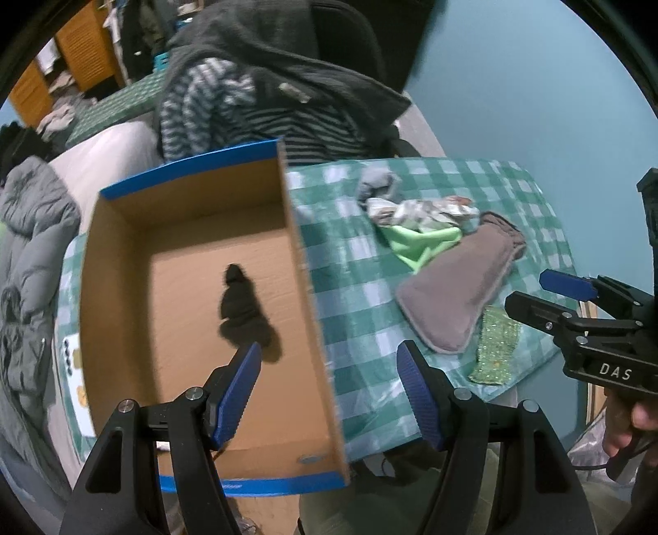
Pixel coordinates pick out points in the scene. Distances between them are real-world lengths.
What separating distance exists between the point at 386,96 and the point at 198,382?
57.3 cm

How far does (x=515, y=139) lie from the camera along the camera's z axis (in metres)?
0.444

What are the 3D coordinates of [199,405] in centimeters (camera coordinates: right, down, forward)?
(-4.3, 4.3, 6.8)

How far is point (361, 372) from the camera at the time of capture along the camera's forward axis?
270 millimetres

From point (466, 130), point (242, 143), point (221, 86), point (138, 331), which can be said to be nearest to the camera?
point (138, 331)

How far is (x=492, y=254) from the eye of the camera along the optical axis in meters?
0.267

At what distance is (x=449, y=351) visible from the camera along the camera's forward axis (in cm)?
26.7

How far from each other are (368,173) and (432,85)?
799 millimetres

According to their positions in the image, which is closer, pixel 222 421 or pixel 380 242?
pixel 222 421

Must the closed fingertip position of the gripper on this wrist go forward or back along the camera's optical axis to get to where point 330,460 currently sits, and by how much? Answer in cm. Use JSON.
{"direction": "forward", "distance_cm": 5.2}

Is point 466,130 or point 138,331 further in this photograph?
point 466,130

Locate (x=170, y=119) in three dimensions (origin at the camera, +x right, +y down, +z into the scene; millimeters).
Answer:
(-278, -278, 315)

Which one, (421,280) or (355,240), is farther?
(355,240)

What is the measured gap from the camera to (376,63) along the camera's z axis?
362mm

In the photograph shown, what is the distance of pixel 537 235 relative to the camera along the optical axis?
0.357m

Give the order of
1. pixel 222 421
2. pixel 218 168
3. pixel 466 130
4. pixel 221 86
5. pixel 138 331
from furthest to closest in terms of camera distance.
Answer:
pixel 466 130, pixel 221 86, pixel 138 331, pixel 218 168, pixel 222 421

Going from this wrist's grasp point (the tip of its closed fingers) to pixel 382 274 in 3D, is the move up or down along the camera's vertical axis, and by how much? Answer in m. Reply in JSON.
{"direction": "up", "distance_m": 0.038}

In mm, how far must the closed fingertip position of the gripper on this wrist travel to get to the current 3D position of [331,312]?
157

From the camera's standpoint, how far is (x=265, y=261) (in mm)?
295

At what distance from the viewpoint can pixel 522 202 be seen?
37.9 cm

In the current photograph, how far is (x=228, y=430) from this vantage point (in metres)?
0.069

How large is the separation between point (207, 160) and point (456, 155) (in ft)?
2.664

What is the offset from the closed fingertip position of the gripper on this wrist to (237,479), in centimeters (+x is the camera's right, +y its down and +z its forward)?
(-7.4, 13.1, 1.7)

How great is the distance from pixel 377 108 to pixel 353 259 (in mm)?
340

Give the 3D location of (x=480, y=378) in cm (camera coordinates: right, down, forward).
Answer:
(20.1, 13.3, 26.8)

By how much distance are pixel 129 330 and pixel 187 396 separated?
0.252m

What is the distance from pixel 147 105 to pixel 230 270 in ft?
4.722
